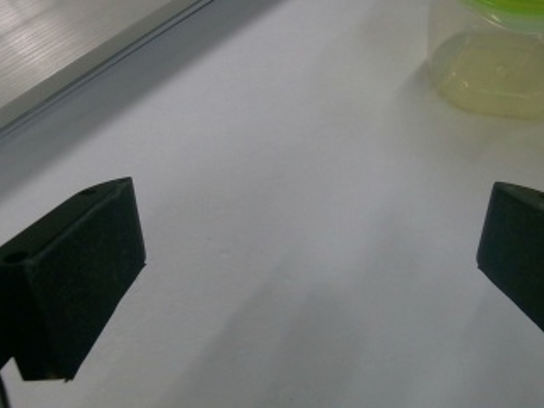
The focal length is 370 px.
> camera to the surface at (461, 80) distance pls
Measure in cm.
19.2 cm
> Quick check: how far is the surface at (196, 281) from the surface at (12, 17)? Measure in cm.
22.8 cm
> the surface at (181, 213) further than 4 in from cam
yes
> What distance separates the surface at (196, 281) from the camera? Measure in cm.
14.8 cm
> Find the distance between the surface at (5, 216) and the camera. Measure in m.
0.176 m
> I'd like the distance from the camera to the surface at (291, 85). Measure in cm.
20.3 cm
